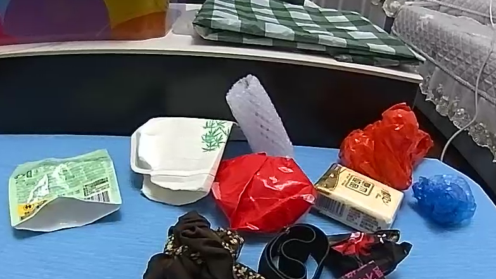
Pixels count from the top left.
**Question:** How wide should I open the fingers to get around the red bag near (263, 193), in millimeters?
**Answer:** 80

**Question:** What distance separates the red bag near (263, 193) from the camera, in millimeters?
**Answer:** 300

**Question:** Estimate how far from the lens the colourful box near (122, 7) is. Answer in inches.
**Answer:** 14.7

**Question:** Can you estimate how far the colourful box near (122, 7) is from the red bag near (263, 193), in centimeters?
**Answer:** 25.8

